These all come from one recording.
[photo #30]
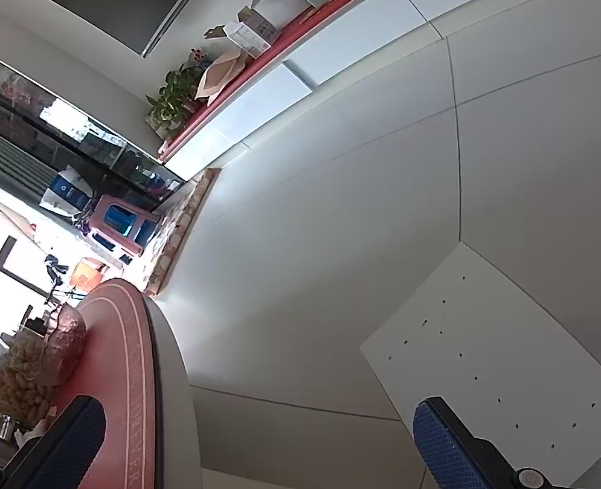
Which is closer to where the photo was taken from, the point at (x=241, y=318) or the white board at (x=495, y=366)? white board at (x=495, y=366)
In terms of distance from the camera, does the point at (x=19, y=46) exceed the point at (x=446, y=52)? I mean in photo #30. Yes
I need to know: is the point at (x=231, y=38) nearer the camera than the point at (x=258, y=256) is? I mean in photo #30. No
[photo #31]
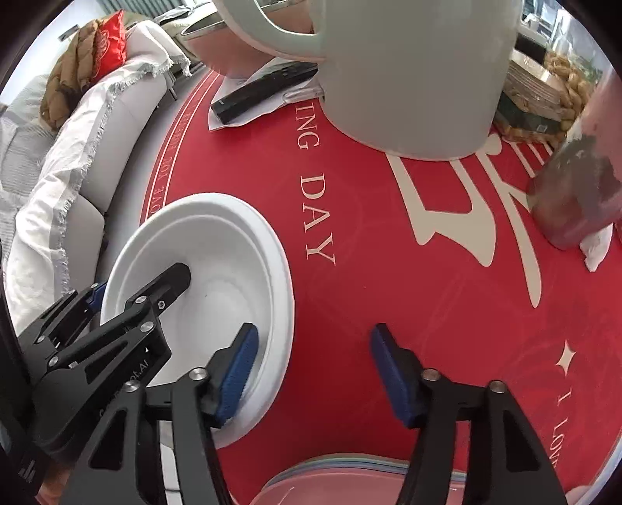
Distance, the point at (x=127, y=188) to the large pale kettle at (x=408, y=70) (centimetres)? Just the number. 111.0
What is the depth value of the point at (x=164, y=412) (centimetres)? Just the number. 6.0
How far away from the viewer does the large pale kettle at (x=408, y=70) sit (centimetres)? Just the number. 9.7
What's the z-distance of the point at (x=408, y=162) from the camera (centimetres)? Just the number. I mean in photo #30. 87.9
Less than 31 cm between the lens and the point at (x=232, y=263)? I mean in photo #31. Yes
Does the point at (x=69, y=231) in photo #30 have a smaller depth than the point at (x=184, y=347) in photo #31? No
